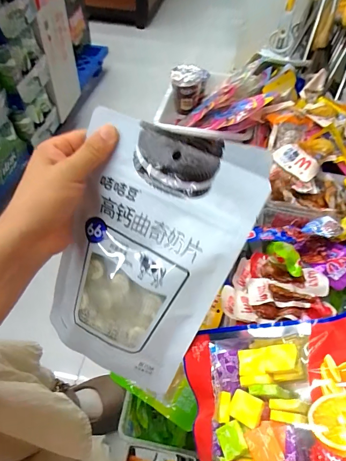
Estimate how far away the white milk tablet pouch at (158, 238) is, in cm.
30.6
